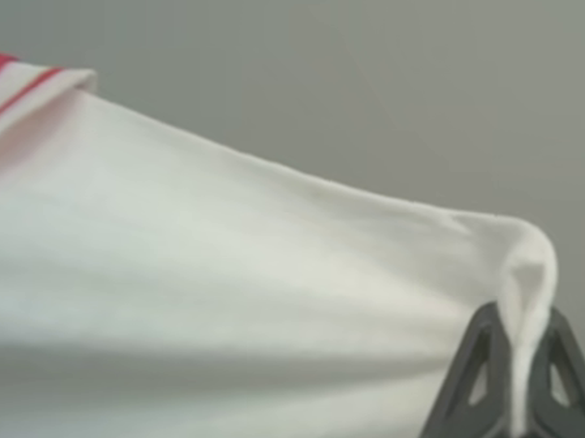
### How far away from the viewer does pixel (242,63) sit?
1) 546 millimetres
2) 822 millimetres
1)

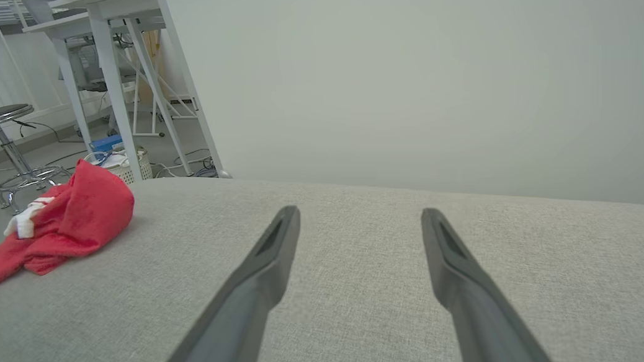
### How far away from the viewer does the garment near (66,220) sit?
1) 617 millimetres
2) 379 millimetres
2)

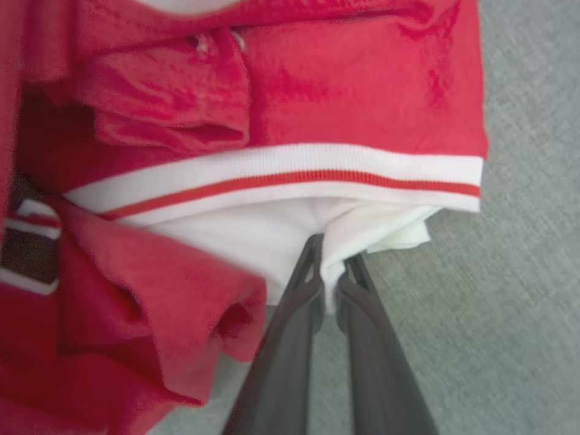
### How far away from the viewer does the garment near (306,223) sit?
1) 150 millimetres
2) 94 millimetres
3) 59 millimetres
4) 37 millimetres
2)

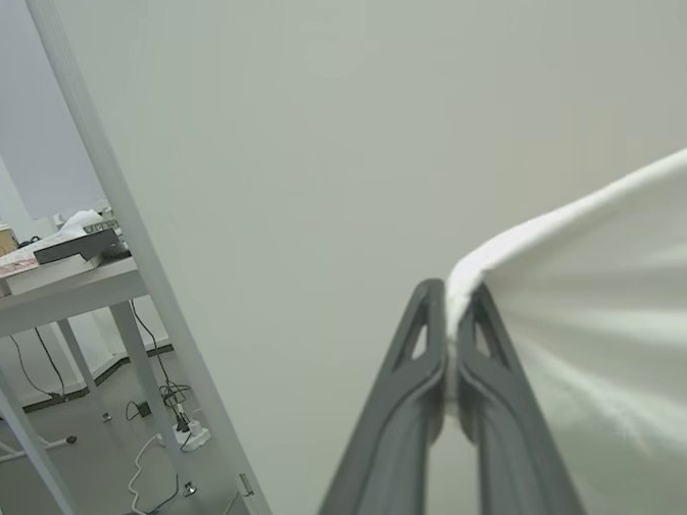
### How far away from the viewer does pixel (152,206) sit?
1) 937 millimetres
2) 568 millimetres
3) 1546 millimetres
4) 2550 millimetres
2)

